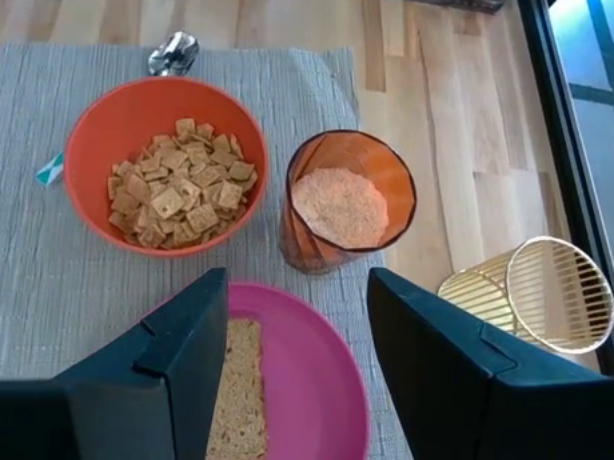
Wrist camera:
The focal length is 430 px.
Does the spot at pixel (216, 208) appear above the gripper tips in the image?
Yes
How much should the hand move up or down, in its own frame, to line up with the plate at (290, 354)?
16.5 cm down
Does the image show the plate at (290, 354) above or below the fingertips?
Below
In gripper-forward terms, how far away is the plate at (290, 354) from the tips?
About 18.9 cm
